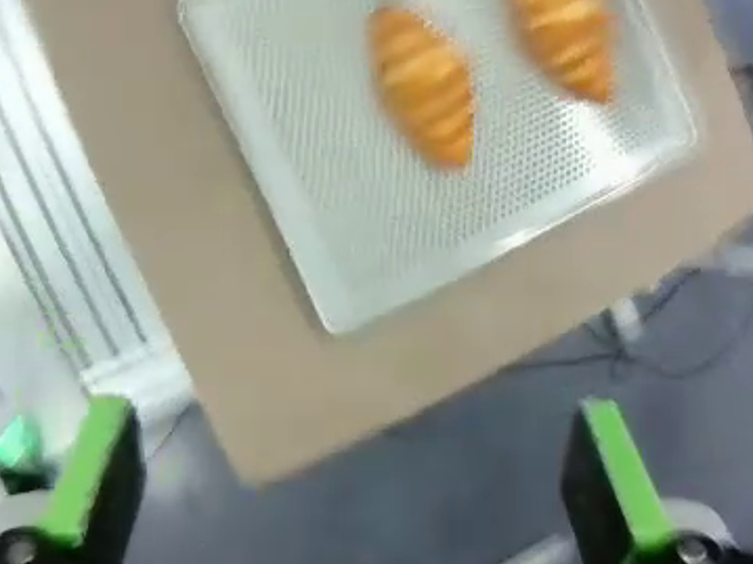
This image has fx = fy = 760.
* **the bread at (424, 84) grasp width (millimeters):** 71
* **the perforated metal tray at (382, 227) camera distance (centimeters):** 61.6
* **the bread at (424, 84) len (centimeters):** 12.7
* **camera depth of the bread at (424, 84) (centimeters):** 57.9
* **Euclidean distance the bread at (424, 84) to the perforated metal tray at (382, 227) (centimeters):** 12.1
